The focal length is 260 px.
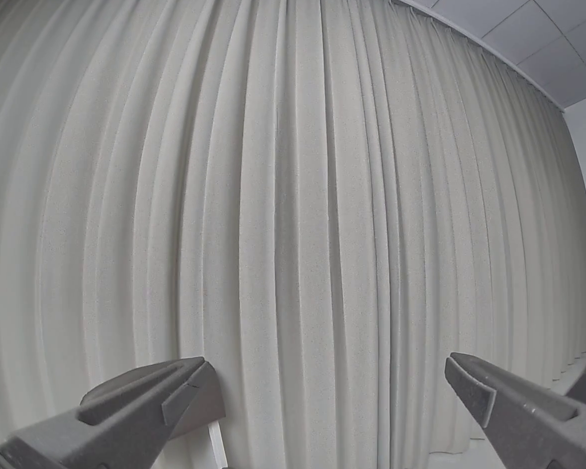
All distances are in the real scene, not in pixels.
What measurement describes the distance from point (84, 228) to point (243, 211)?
21.59 inches

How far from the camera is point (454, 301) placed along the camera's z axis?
1.051 m

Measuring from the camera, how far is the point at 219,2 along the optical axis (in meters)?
0.983

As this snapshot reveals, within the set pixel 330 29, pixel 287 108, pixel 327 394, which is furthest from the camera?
pixel 330 29

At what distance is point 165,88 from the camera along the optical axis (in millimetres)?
855

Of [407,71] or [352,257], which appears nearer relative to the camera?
[352,257]

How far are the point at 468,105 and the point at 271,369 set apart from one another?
5.891 ft

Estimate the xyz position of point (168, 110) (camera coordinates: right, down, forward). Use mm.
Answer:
(-458, -448, 844)

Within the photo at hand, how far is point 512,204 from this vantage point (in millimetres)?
1255

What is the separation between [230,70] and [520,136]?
2.024m

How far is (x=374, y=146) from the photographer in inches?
40.19

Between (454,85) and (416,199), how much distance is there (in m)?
0.909

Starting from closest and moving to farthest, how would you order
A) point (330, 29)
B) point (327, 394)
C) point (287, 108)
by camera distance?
point (327, 394) → point (287, 108) → point (330, 29)

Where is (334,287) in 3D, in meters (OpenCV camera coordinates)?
(0.148, 0.194, 0.921)

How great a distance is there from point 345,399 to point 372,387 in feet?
0.380

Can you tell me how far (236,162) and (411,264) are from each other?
81.3 centimetres

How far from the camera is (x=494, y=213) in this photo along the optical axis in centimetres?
119.6

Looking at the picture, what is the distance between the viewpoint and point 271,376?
0.793m

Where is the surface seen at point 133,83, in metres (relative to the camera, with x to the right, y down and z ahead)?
(-0.617, -0.564, 0.813)

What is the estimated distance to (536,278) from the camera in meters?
1.235

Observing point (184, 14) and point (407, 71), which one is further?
point (407, 71)

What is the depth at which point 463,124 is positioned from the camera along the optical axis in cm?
122.6

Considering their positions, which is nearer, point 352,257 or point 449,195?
point 352,257
